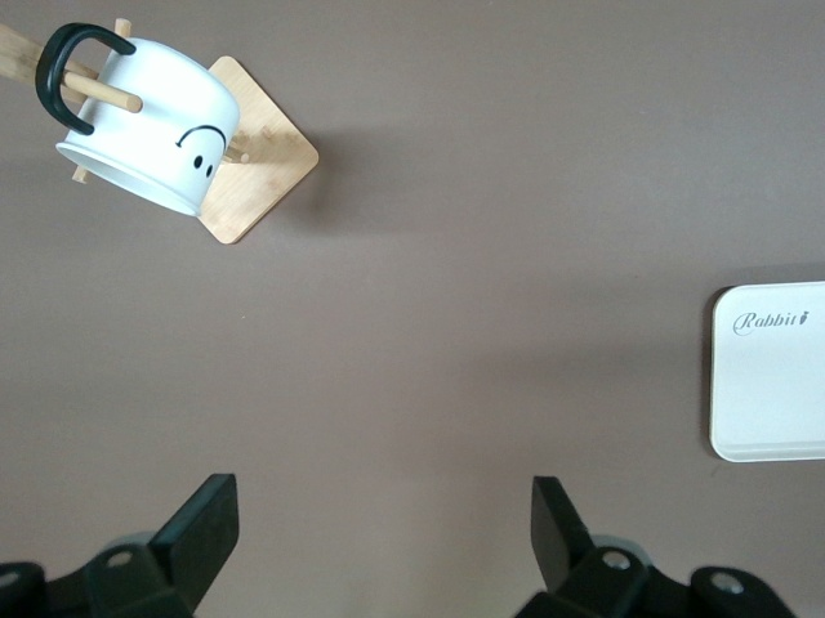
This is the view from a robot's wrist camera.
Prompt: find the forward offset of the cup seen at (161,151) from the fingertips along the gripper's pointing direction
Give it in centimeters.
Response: 16.6 centimeters

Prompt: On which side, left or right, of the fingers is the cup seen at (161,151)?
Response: Left

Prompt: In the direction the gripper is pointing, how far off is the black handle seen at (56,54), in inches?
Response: 5.2 inches

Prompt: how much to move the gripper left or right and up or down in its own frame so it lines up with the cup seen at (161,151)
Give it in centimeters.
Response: Left 15.3 centimeters / up 15.3 centimeters

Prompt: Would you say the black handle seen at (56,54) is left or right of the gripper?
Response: Left

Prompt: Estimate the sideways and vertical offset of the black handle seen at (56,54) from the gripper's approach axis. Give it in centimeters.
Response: Left 19.3 centimeters / up 19.8 centimeters

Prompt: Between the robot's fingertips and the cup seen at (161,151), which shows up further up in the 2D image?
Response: The cup seen at (161,151)

